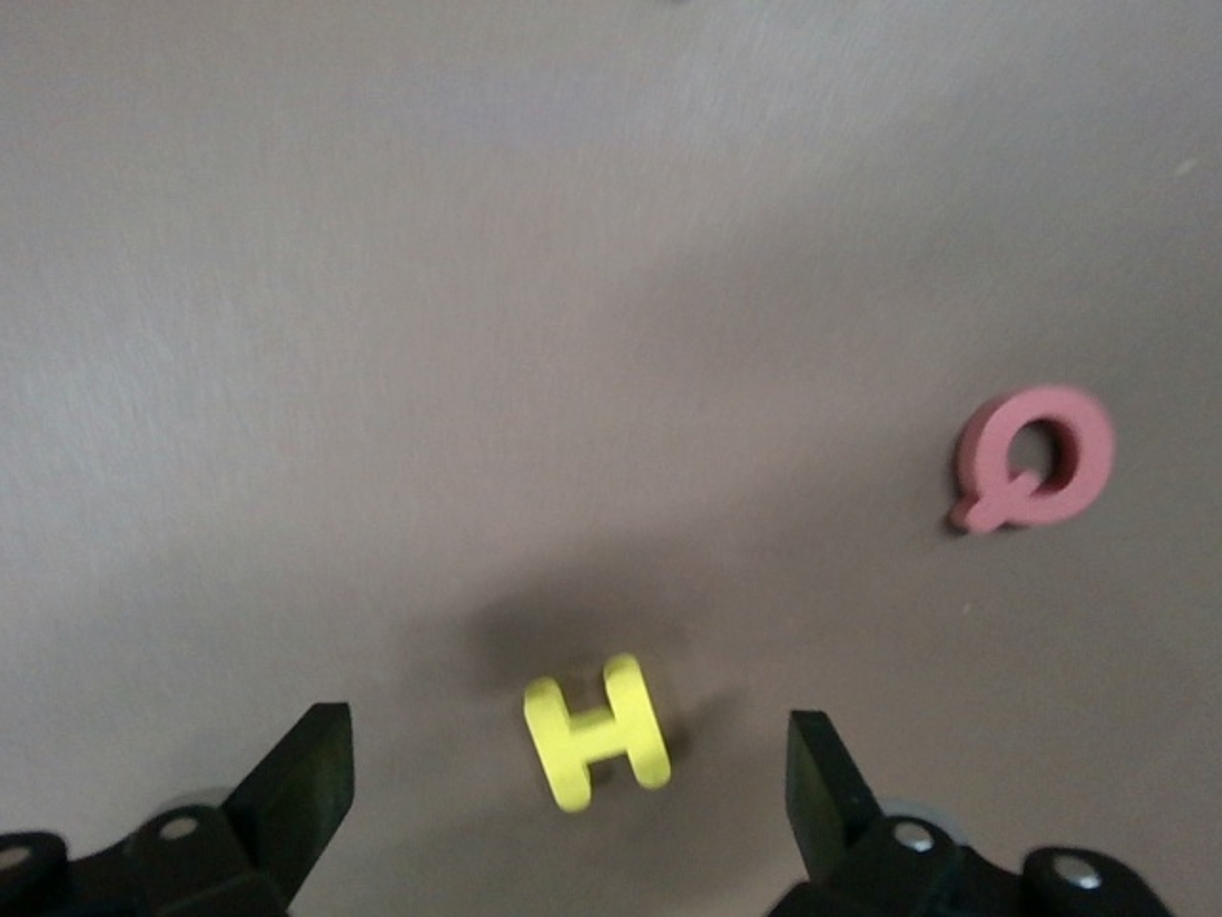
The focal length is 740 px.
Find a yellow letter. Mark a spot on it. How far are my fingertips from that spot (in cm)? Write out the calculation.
Where the fingertips would meet: pixel (570, 746), depth ≈ 16.4 cm
Yellow letter: pixel (569, 740), depth ≈ 17.4 cm
Forward = object depth - fingertip depth = 17.4 - 16.4 = 1.0 cm
Right of the fingertips ≈ -0.1 cm
Down from the fingertips ≈ 0.2 cm
Total distance = sqrt(forward^2 + right^2 + down^2) = sqrt(1.0^2 + (-0.1)^2 + 0.2^2) = 1.0 cm
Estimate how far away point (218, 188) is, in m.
0.16
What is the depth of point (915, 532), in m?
0.18
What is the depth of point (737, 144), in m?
0.16
